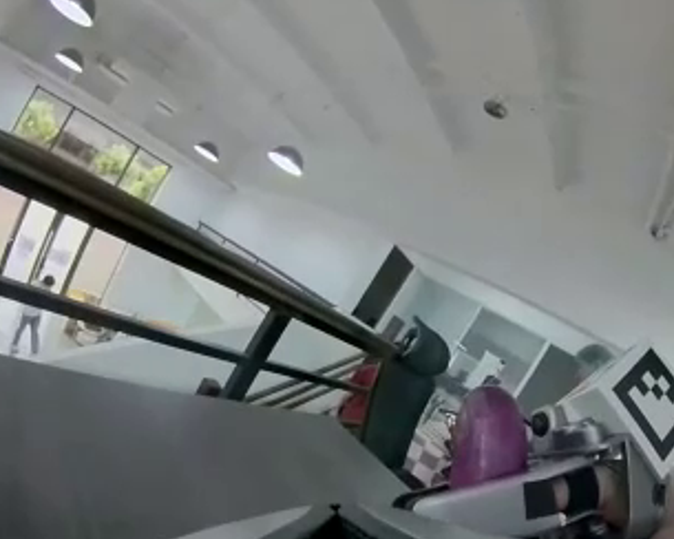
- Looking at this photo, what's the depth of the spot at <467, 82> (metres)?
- Looks like 3.48 m.
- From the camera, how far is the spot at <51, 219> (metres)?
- That's 5.58 m.
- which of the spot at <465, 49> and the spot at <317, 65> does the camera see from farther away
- The spot at <317, 65>, it's more distant.
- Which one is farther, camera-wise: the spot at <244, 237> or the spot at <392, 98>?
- The more distant is the spot at <244, 237>.
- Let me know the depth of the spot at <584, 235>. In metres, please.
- It's roughly 3.43 m from the lens.
